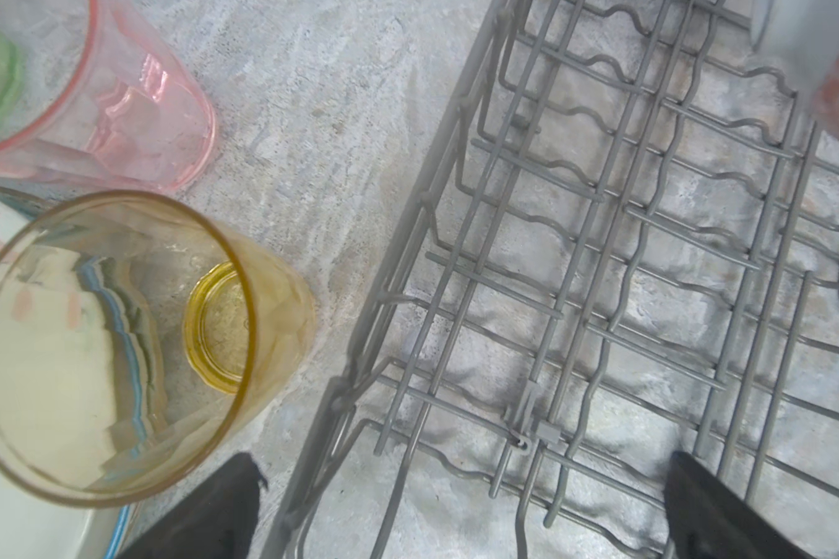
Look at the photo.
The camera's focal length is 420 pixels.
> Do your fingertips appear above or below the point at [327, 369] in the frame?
The fingertips appear below the point at [327, 369] in the frame.
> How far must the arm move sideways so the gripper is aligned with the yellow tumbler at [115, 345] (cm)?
The off-center distance of the yellow tumbler at [115, 345] from the gripper centerline is 13.8 centimeters to the left.
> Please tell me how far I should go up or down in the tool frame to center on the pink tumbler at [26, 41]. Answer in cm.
The up/down offset of the pink tumbler at [26, 41] from the tool axis, in the gripper's frame, is 7.6 centimeters up.
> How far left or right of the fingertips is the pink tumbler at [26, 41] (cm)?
To be in line with the pink tumbler at [26, 41], the fingertips should slide 23.1 centimeters to the left.
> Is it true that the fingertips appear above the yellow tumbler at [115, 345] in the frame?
No.
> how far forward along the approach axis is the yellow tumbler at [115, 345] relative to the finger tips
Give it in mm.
Looking down the gripper's axis, the fingertips are behind the yellow tumbler at [115, 345] by 73 millimeters.
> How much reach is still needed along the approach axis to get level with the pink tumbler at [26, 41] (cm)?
The pink tumbler at [26, 41] lies ahead of the gripper tips, along the gripper axis, by 18.6 centimeters.
